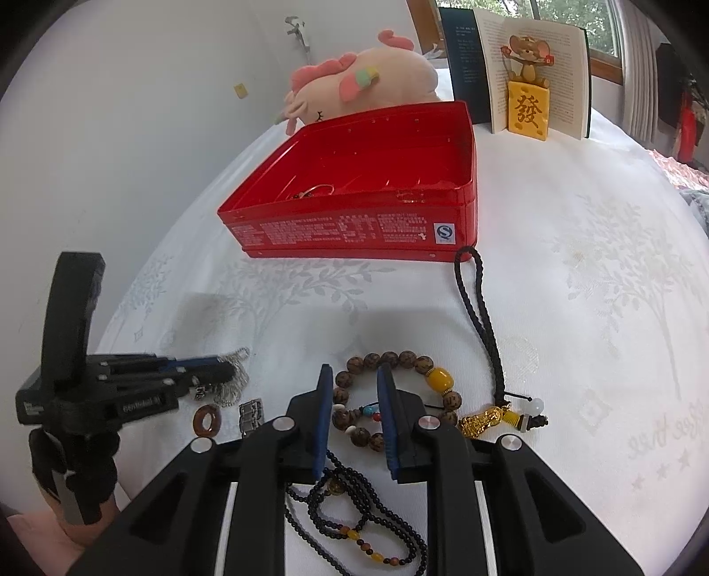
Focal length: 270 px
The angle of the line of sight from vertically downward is 42°.
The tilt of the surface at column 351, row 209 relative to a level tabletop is 89°.
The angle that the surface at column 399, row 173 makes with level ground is 0°.
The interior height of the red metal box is 6.5 cm.
